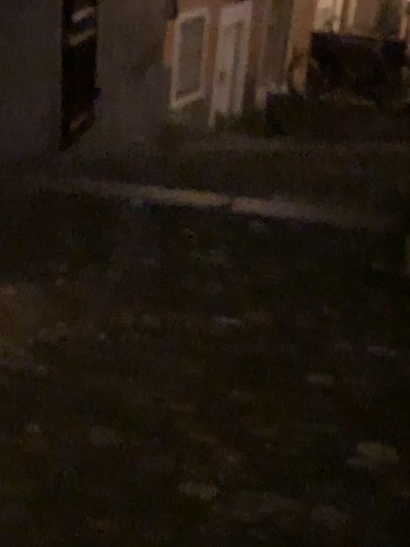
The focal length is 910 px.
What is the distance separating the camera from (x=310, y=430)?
2.72m

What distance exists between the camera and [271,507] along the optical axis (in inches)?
90.8

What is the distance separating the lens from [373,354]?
3.35 m

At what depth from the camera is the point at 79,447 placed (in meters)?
2.46

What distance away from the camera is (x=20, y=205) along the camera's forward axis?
4757mm

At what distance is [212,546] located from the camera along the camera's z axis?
2.12 meters

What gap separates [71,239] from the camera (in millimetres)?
4292

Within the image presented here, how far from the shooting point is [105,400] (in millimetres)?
2744

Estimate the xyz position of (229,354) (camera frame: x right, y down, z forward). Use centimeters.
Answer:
(8, 28, 320)

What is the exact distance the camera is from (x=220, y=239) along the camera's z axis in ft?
15.1
